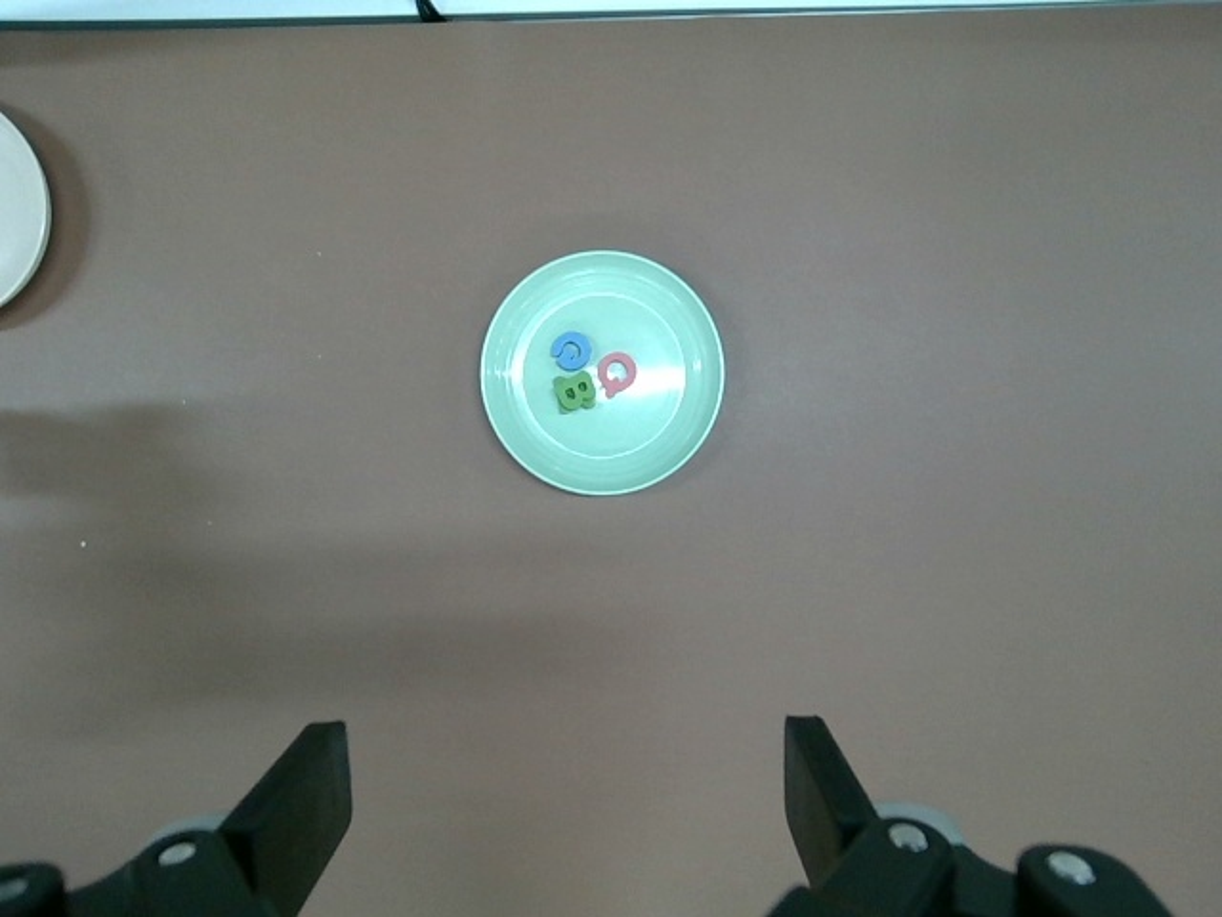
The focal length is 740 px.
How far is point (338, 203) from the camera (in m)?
0.625
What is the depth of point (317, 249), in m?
0.626
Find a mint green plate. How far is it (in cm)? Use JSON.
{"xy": [634, 438], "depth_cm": 61.8}
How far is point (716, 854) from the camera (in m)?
0.629
